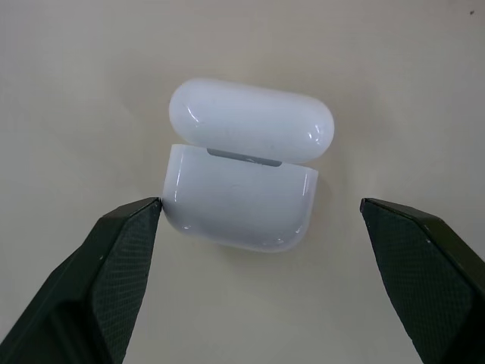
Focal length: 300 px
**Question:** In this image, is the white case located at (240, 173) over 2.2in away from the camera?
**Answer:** Yes

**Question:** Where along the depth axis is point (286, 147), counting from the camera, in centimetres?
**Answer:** 8.4

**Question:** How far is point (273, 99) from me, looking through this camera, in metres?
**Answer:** 0.084

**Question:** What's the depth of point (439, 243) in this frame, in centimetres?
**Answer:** 6.5

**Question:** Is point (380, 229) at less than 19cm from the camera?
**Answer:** Yes

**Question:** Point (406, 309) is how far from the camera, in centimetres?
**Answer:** 7.4

